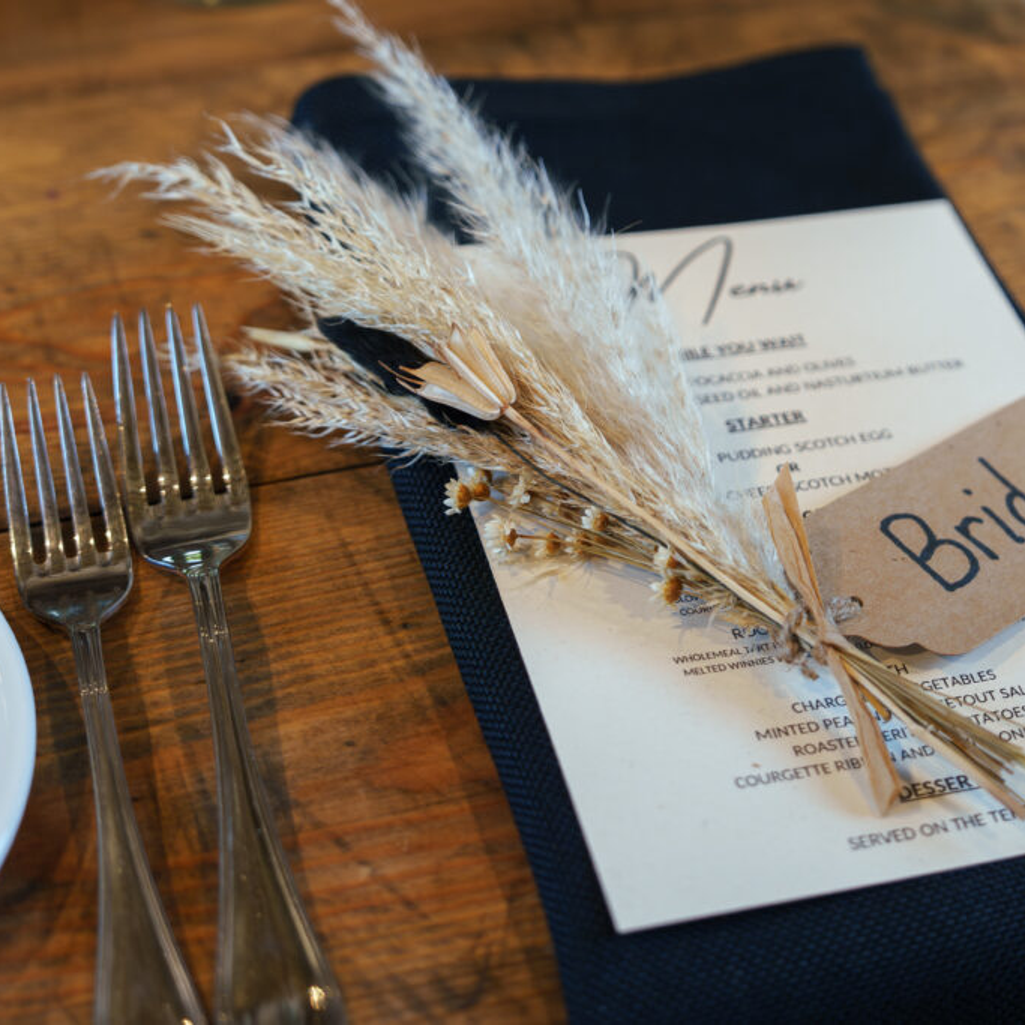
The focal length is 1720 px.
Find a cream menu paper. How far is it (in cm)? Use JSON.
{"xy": [782, 742], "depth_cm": 38.6}
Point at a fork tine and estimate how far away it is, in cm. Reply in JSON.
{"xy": [128, 419], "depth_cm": 43.2}
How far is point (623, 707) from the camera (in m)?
0.39
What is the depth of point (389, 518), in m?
0.43
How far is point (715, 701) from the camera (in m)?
0.39
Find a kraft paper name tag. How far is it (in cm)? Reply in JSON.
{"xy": [979, 530], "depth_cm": 42.0}
